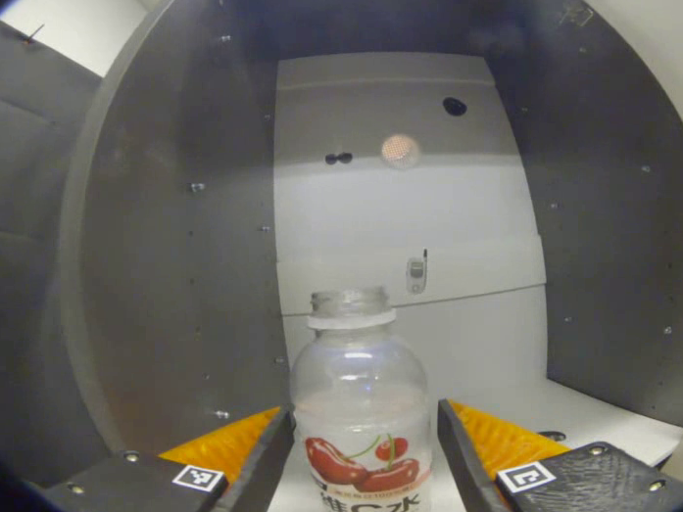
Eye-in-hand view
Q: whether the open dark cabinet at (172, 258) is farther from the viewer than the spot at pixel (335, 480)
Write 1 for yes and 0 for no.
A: 1
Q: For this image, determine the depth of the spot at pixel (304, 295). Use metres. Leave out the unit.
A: 0.38
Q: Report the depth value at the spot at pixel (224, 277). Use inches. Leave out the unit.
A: 9
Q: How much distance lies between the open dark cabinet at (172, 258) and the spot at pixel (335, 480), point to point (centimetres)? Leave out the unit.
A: 15
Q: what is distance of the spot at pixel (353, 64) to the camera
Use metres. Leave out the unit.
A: 0.42
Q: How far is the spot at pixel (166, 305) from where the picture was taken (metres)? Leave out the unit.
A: 0.14
